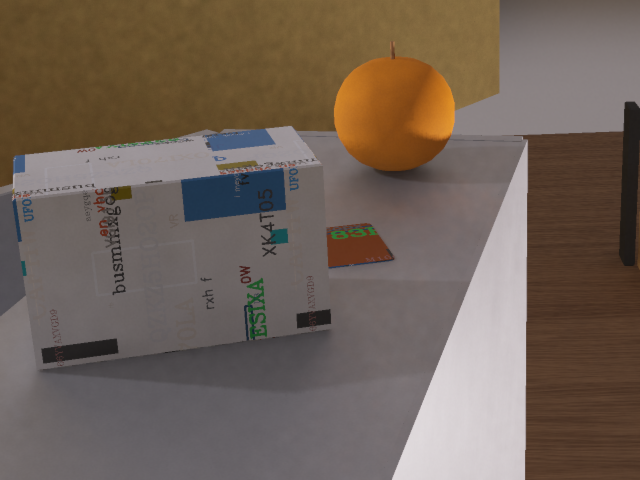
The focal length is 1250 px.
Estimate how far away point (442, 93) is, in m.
0.710
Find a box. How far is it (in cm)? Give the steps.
Location: (171, 245)
Edge pixels: (21, 264), (325, 222)
Span in pixels = sqrt((325 - 21)^2 + (264 - 222)^2) = 307 px
Physical span ≈ 12.3 cm
Depth = focal length * physical span / span in pixels = 1250 * 12.3 / 307 = 50.1 cm
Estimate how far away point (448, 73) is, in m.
5.651
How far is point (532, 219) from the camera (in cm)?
434.5
